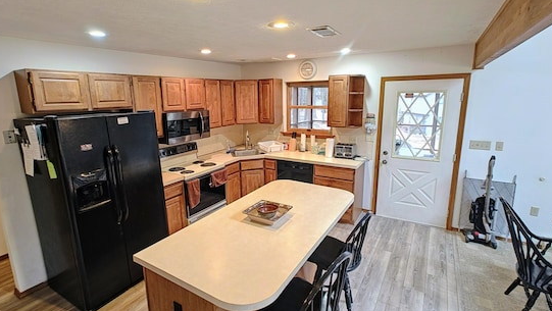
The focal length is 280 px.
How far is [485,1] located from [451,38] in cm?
131

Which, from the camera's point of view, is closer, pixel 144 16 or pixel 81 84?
pixel 144 16

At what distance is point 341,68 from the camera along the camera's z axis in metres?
4.22

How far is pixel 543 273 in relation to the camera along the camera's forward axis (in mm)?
2274

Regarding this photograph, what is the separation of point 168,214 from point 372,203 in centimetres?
300

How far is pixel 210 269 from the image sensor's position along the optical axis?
1.54m

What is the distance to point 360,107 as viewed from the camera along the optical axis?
4.19 metres

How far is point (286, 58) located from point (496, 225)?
11.9 ft

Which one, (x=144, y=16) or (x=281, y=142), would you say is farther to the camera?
(x=281, y=142)

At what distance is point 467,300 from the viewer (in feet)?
8.64

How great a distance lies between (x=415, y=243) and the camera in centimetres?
361

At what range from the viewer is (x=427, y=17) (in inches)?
83.8

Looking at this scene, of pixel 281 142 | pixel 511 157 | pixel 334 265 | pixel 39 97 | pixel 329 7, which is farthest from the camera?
pixel 281 142

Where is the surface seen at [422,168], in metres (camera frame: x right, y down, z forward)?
(2.04, 0.18, 3.98)

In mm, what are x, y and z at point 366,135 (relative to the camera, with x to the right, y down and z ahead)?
(1358, -313, 4233)

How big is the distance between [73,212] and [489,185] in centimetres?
440

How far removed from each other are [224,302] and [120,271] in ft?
6.12

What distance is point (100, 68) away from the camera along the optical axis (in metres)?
2.96

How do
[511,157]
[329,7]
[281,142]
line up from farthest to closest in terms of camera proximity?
[281,142] → [511,157] → [329,7]

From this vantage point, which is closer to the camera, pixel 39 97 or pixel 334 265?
pixel 334 265

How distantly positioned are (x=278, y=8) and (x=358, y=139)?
2901 mm

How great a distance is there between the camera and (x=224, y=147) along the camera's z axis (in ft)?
16.1

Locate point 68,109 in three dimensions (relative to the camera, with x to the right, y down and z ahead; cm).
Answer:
(-194, -43, 248)
